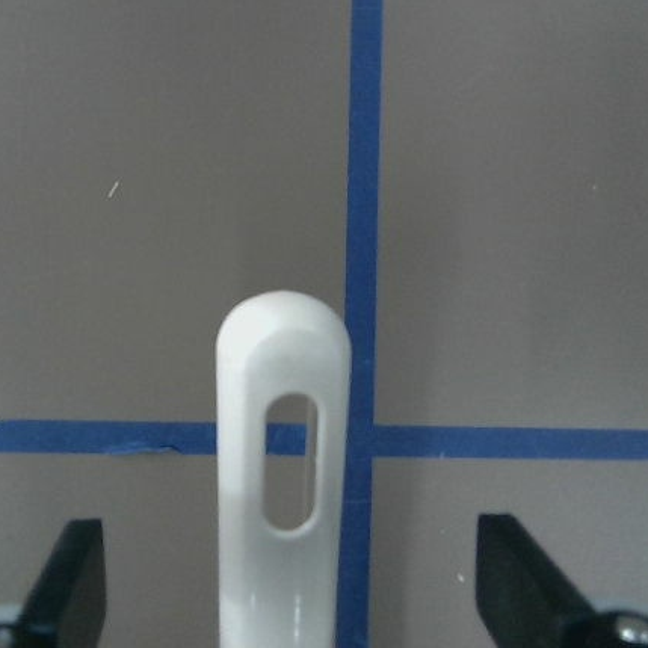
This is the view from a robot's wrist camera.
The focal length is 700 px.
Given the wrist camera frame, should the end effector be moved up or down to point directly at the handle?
Up
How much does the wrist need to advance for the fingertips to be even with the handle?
0.055 m
